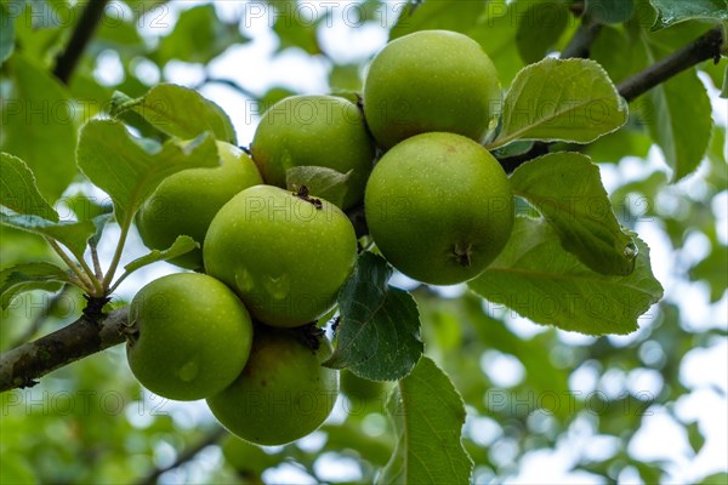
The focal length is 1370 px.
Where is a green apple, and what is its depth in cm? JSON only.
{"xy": [439, 207], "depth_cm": 50.5}
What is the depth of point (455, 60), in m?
0.539
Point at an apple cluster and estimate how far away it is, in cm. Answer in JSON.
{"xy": [313, 234], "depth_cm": 50.5}
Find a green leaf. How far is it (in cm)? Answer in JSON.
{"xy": [566, 285], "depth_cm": 58.7}
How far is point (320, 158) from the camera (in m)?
0.543
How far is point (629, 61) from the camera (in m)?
0.694
